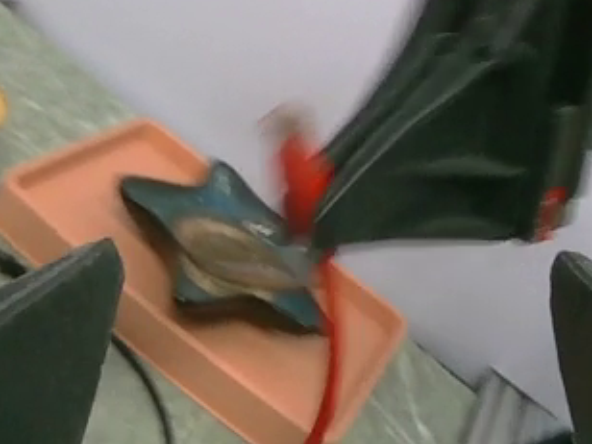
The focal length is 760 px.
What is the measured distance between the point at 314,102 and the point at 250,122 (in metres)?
0.081

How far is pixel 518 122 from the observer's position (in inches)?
9.60

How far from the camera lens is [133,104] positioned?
89.8 centimetres

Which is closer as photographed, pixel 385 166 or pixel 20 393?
pixel 20 393

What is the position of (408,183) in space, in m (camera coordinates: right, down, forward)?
(0.036, -0.012, 0.237)

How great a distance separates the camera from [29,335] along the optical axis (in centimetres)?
11.5

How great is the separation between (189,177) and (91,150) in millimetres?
108

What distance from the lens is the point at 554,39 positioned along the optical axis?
234mm

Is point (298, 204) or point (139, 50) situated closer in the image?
point (298, 204)

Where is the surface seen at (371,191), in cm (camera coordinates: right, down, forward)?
(2.4, -1.0, 23.0)

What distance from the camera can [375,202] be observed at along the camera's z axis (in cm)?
23.2

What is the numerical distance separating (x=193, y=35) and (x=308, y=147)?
665mm

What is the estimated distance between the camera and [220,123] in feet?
2.857

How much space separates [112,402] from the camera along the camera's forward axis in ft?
1.794

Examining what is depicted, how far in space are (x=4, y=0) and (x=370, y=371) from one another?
0.616 metres

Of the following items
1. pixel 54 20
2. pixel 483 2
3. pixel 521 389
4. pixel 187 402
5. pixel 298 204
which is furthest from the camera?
pixel 54 20

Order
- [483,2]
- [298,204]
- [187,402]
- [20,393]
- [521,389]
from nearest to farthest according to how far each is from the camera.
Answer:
[20,393] → [298,204] → [483,2] → [187,402] → [521,389]

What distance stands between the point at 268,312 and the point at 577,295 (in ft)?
1.716

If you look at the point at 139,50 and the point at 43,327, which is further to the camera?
the point at 139,50

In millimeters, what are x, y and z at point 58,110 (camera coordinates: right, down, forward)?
(-241, -115, 785)

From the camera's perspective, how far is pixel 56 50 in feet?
2.866

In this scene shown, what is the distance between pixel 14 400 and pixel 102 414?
0.446m

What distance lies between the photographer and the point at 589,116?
246mm
